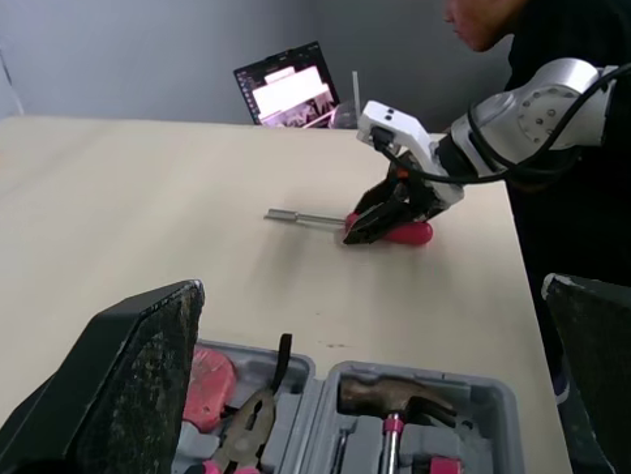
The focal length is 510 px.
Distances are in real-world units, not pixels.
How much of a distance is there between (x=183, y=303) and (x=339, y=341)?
11.70 inches

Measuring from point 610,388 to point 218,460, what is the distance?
246 mm

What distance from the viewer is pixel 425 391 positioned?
311 mm

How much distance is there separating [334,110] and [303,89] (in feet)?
0.326

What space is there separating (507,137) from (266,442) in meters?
0.282

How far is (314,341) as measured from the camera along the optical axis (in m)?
0.380

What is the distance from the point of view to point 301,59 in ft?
3.771

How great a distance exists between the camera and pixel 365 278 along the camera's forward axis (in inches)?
17.39

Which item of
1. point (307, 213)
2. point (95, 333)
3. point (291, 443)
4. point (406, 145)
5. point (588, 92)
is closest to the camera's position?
point (95, 333)

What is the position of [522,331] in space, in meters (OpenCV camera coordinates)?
(0.157, 0.071, 0.381)

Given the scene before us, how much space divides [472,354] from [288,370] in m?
0.132

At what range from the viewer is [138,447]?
6.9 centimetres

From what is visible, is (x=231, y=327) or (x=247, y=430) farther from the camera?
(x=231, y=327)

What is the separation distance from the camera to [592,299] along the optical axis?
8.5 cm

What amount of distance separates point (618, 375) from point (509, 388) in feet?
0.838

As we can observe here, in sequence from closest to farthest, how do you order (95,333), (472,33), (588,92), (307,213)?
1. (95,333)
2. (588,92)
3. (307,213)
4. (472,33)

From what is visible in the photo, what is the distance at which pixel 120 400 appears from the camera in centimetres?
6.5

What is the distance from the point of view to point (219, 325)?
395 millimetres

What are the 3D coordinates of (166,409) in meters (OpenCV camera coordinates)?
(-0.024, 0.027, 0.081)

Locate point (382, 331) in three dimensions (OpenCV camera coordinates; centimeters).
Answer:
(5.1, 7.2, 38.8)

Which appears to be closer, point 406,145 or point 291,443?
point 291,443

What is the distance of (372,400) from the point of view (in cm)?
31.4
